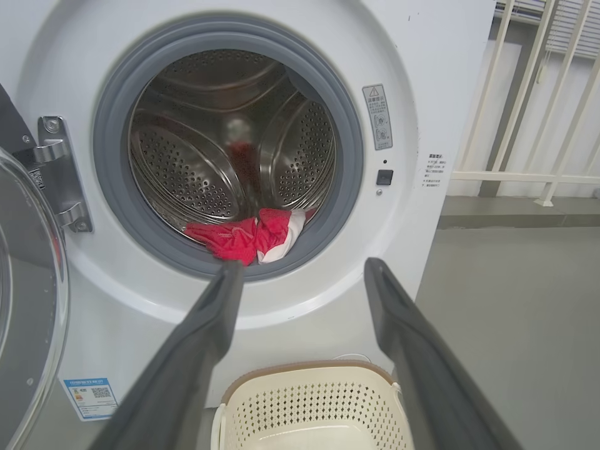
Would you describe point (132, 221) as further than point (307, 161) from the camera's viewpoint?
No

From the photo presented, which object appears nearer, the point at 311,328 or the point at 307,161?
the point at 311,328

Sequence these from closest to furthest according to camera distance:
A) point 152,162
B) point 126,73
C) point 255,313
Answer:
point 126,73
point 255,313
point 152,162

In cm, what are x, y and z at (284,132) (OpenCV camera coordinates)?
(-3.5, -22.1, 74.2)

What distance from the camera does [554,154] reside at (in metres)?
1.485

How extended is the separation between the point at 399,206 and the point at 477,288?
2.616 ft

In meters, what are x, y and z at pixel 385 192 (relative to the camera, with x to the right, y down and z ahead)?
(0.130, -0.049, 0.458)

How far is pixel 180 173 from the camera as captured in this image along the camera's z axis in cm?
77.9

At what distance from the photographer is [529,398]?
0.649m

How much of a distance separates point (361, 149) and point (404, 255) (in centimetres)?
19.1

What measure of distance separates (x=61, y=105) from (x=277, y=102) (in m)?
0.457

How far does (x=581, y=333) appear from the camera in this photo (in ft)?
2.798

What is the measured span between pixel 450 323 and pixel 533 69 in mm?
1240

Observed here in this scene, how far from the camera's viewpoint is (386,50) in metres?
0.369

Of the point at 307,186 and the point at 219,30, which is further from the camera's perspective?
the point at 307,186

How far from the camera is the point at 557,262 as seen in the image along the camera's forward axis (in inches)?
48.65

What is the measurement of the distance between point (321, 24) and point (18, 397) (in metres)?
0.492

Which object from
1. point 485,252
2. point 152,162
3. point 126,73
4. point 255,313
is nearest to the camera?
point 126,73

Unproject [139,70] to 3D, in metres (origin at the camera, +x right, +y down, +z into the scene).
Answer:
(-0.177, -0.171, 0.339)

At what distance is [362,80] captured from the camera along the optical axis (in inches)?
15.24

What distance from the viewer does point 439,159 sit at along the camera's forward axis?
16.92 inches

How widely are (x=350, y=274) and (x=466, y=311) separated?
643 millimetres

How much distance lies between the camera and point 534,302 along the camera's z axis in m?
0.983
